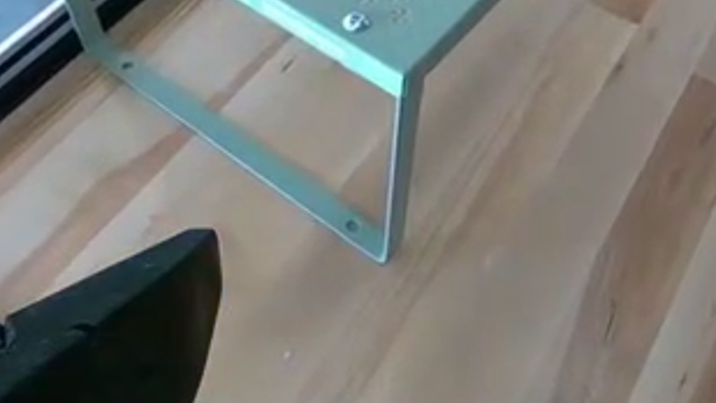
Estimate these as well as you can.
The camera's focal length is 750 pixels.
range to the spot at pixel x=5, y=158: 42.3cm.
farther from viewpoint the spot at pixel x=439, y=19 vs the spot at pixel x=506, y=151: The spot at pixel x=506, y=151.
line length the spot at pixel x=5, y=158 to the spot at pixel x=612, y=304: 33.2cm.
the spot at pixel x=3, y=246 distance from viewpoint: 39.7cm.
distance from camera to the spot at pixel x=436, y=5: 27.3cm.
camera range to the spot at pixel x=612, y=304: 37.5cm.
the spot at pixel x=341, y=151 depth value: 42.4cm.
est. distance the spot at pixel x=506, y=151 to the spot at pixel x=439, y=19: 16.7cm.
